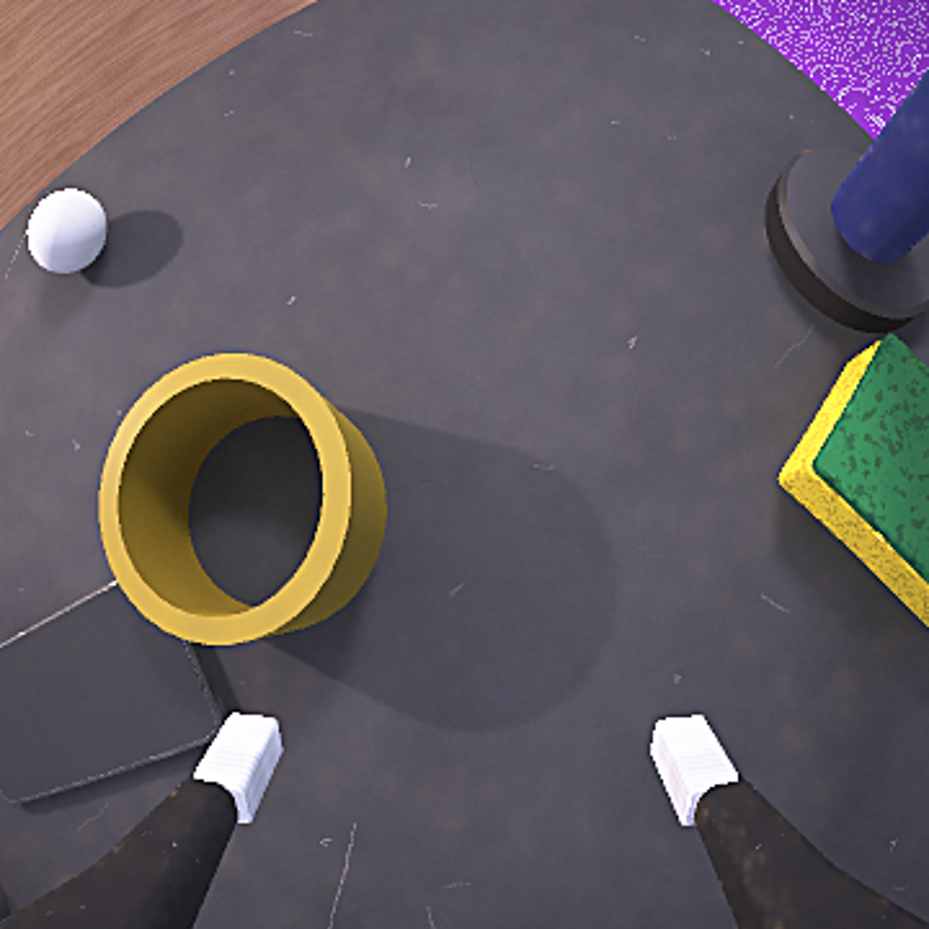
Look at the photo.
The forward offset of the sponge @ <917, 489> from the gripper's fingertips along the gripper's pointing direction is 8 centimeters.
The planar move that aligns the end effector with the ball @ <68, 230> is 19 centimeters left and 13 centimeters up.
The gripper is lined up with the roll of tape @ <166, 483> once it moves 11 centimeters left and 2 centimeters up.
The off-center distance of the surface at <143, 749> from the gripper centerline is 13 centimeters left.
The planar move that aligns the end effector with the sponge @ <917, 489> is 16 centimeters right and 3 centimeters up.
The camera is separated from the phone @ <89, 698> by 20 centimeters.
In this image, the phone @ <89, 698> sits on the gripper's left.
